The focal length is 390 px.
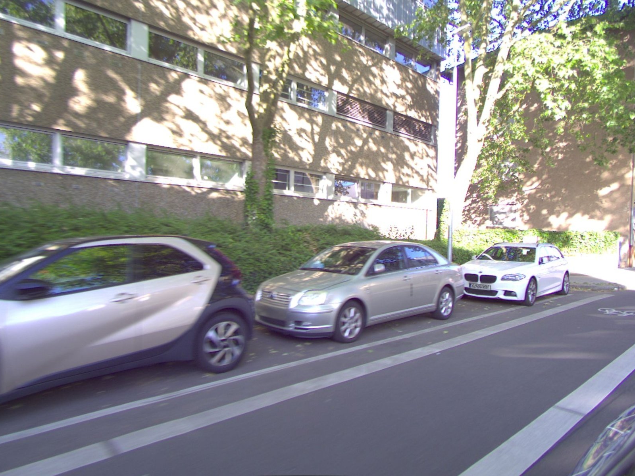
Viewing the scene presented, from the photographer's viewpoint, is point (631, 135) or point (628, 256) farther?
point (628, 256)

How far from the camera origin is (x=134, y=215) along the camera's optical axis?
395 inches

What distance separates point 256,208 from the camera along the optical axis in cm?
1076

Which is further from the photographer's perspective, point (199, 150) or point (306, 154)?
point (306, 154)

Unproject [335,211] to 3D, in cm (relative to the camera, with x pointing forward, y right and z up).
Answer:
(1848, 81, 120)

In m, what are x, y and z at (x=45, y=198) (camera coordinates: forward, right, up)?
(10.82, -7.66, 1.08)

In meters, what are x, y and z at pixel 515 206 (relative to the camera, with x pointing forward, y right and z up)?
(25.63, 12.63, 1.96)

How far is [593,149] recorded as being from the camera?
883 inches

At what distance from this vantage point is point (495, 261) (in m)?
10.3

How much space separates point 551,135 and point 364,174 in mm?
12651

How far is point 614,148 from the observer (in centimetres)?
1804

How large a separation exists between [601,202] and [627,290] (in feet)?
37.1

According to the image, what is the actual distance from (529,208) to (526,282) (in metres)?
18.0

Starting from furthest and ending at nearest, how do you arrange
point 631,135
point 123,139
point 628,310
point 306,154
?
point 631,135, point 306,154, point 123,139, point 628,310

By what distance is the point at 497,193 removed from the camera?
26342 millimetres

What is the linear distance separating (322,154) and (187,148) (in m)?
6.44

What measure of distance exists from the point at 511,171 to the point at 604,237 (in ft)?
22.3

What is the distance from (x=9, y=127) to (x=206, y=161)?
6284mm

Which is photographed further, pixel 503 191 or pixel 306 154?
pixel 503 191

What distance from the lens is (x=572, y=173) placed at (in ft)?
76.2

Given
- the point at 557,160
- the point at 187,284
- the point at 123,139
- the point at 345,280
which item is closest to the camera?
the point at 187,284

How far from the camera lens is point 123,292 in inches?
145

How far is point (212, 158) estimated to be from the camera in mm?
14601
